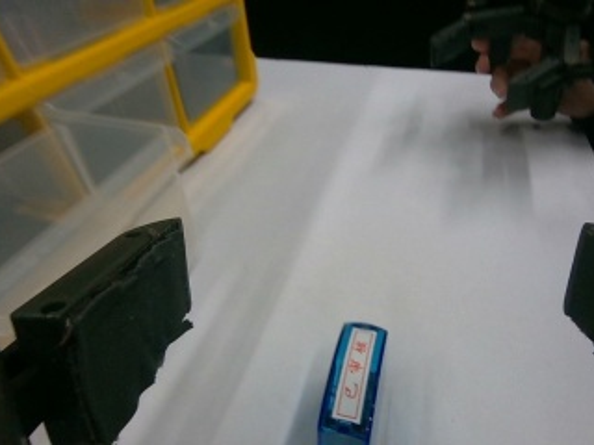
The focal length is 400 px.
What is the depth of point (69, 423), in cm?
6.0
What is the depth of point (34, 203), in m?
0.207
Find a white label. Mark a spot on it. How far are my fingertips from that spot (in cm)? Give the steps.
Where the fingertips would meet: pixel (374, 249), depth ≈ 11.4 cm
White label: pixel (351, 390), depth ≈ 14.5 cm
Forward = object depth − fingertip depth = 14.5 − 11.4 = 3.1 cm
Right of the fingertips ≈ -0.5 cm
Down from the fingertips ≈ 5.3 cm
Straight-line distance = √(forward² + right² + down²) = √(3.1² + (-0.5)² + 5.3²) = 6.2 cm
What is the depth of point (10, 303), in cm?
12.5
